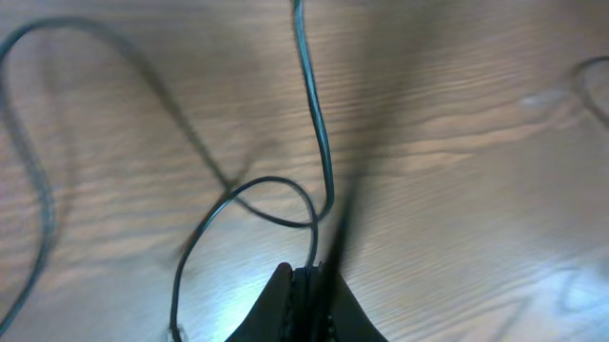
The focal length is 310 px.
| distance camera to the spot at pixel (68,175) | 233 millimetres |
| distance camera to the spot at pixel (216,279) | 259 millimetres |
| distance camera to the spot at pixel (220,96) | 274 millimetres |
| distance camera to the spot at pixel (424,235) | 326 millimetres |
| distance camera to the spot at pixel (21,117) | 228 millimetres |
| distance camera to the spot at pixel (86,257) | 232 millimetres |
